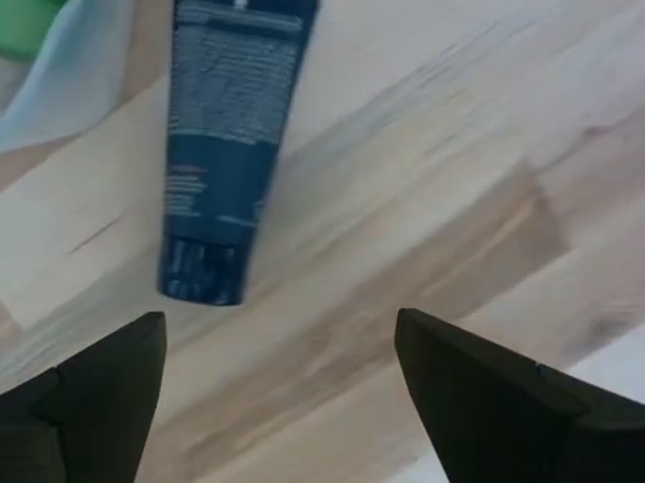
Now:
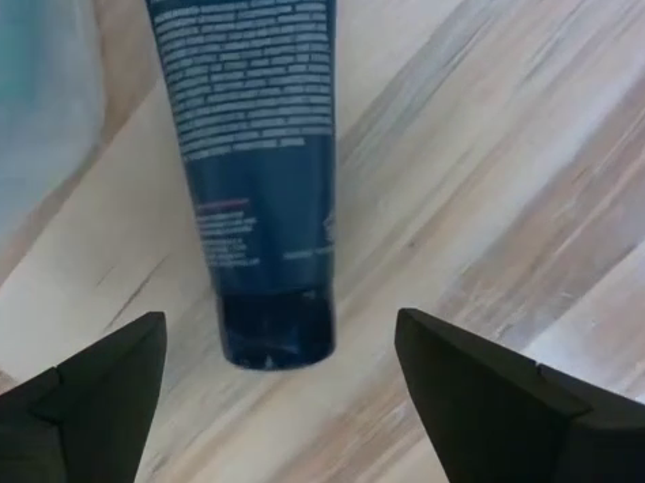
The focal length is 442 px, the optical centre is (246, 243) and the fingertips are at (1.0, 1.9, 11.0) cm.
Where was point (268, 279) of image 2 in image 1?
[202, 231]
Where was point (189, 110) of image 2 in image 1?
[181, 99]
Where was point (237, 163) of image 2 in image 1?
[204, 144]
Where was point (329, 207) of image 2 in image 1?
[263, 195]
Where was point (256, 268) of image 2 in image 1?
[196, 221]
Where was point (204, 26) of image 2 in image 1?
[204, 44]
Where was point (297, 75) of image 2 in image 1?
[259, 97]
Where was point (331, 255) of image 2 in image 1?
[254, 230]
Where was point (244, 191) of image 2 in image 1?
[205, 164]
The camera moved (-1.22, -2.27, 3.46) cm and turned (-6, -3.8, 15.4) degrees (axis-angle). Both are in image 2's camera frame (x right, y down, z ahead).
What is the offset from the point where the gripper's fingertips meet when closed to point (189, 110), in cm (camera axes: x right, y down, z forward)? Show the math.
In image 1: (181, 99)
Lens distortion: small
Corrected for the turn = (181, 99) rotated by (6, 3.8, -15.4) degrees = (165, 68)
Shift in y = 68 - 110 = -42 px
Pixels from centre = 68 - 243 = -175 px
Depth = (focal length * move down - pixels from centre * move ahead) / shift = (442 * (-2.27) - (-175) * 3.46) / (-42) = (-1003.34 - (-605.5)) / (-42) = -397.84 / (-42) = 9.5 cm
Right of the camera = (x - centre x) * depth / focal length = (189 - 246) * 9.5 / 442 = -1.2 cm
Down from the camera = (y - centre y) * depth / focal length = (110 - 243) * 9.5 / 442 = -2.9 cm
Offset = (right, down, depth) - fingertips = (-1.2, -2.9, 9.5) - (1.0, 1.9, 11.0) = (-2.2, -4.8, -1.5) cm
Is that point where the fingertips would close? no
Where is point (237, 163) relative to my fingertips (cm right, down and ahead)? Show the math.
In image 1: (204, 144)
Lens distortion: small
Corrected for the turn = (204, 144) rotated by (6, 3.8, -15.4) degrees = (201, 107)
Shift in y = 107 - 163 = -56 px
Pixels from centre = 107 - 243 = -136 px
Depth = (focal length * move down - pixels from centre * move ahead) / shift = (442 * (-2.27) - (-136) * 3.46) / (-56) = (-1003.34 - (-470.56)) / (-56) = -532.78 / (-56) = 9.5 cm
Right of the camera = (x - centre x) * depth / focal length = (237 - 246) * 9.5 / 442 = -0.2 cm
Down from the camera = (y - centre y) * depth / focal length = (163 - 243) * 9.5 / 442 = -1.7 cm
Offset = (right, down, depth) - fingertips = (-0.2, -1.7, 9.5) - (1.0, 1.9, 11.0) = (-1.2, -3.6, -1.5) cm
Is that point where the fingertips would close? no
